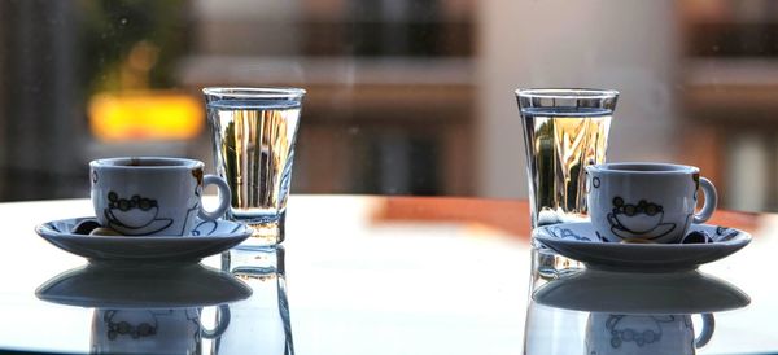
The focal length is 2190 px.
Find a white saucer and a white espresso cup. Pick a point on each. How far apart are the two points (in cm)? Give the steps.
White saucer: at (638, 253), depth ≈ 119.6 cm
White espresso cup: at (152, 194), depth ≈ 121.6 cm
Gap across the image ≈ 27.0 cm
Depth gap = 121.6 - 119.6 = 2.0 cm
Straight-line distance = sqrt(gap across the image^2 + depth gap^2) = sqrt(27.0^2 + 2.0^2) = 27.1 cm
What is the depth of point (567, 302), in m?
1.181
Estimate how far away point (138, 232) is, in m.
1.221
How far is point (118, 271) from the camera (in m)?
1.224
